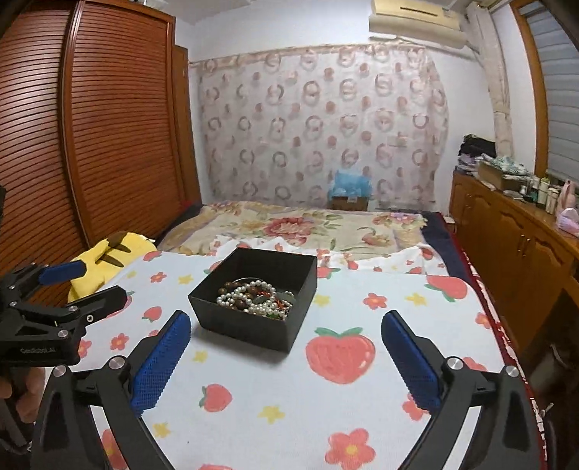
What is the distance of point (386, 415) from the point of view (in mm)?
159

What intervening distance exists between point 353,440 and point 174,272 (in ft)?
1.325

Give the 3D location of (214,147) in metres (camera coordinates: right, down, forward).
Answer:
(-0.746, -0.884, 2.176)

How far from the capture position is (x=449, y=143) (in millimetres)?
1653

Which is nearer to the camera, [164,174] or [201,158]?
[164,174]

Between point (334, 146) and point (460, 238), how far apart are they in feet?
4.524

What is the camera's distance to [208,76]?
1.851 m

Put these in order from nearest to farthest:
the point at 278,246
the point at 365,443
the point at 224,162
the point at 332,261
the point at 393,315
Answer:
the point at 393,315, the point at 365,443, the point at 332,261, the point at 278,246, the point at 224,162

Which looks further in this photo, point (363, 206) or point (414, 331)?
point (363, 206)

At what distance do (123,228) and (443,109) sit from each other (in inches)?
96.35

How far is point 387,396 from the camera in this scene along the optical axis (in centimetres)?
17.8

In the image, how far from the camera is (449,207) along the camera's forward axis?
6.159ft

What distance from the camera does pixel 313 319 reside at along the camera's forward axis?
29.2 cm

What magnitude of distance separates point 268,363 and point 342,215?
121.5cm

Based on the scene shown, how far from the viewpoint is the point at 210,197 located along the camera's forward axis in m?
2.437

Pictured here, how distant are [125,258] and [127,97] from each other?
80.3cm

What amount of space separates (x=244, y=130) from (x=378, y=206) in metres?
1.429

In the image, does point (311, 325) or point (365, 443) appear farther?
point (311, 325)

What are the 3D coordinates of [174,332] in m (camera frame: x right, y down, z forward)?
(-0.049, 0.041, 0.086)

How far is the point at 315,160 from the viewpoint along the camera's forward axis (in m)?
2.047

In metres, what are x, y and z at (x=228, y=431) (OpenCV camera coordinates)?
(-0.056, 0.182, 0.156)

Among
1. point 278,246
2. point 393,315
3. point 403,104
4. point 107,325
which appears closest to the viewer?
point 393,315

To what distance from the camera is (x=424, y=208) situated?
1912mm
